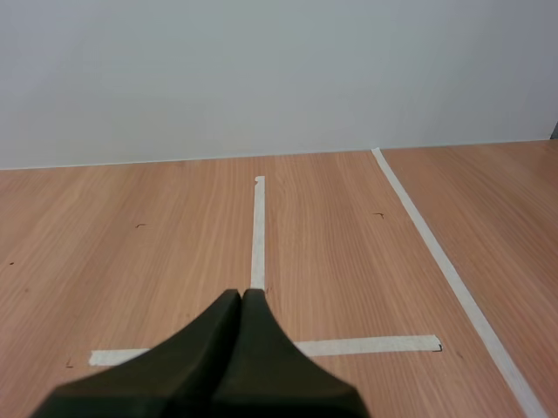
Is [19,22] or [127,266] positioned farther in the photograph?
[19,22]

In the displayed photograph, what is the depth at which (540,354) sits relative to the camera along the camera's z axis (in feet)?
0.738

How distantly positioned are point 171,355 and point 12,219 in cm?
41.9

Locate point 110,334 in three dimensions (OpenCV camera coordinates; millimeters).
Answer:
(-129, 92, 251)

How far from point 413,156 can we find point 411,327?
0.282m

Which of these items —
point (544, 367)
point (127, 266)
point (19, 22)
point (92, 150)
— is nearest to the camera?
point (544, 367)

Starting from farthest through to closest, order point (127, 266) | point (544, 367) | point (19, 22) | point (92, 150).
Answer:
point (92, 150)
point (19, 22)
point (127, 266)
point (544, 367)

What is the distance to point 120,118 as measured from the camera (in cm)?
43.8

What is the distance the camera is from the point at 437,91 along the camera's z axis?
0.432 meters

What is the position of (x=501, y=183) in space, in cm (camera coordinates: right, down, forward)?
(26.0, -3.4, 39.7)

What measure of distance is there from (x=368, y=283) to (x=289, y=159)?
236 millimetres

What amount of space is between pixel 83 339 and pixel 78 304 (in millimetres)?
38

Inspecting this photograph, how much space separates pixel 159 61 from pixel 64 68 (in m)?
0.115

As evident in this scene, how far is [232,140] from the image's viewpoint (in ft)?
1.521

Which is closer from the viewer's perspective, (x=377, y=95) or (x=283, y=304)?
(x=283, y=304)

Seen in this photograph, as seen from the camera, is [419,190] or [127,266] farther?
[419,190]

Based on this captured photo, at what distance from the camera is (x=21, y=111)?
1.403 ft

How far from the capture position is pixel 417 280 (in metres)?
0.283

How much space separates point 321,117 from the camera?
17.64 inches

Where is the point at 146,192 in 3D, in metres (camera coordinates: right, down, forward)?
(-0.168, -0.025, 0.413)

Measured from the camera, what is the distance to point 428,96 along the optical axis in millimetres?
435

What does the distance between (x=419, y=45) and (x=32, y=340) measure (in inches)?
18.87

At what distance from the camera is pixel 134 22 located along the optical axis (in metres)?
0.371
